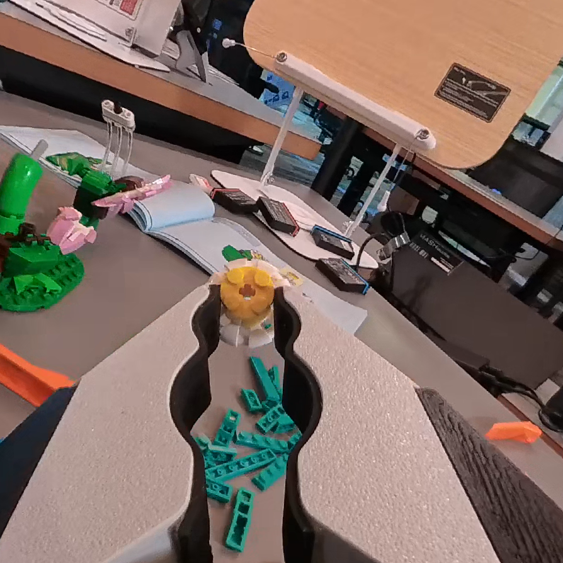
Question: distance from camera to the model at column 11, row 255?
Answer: about 265 millimetres

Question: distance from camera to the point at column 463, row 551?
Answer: about 65 millimetres

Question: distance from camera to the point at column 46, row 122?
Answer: about 573 millimetres

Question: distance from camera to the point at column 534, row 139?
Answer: about 4061 millimetres

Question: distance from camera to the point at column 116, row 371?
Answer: about 96 millimetres

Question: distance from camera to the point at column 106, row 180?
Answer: about 387 millimetres

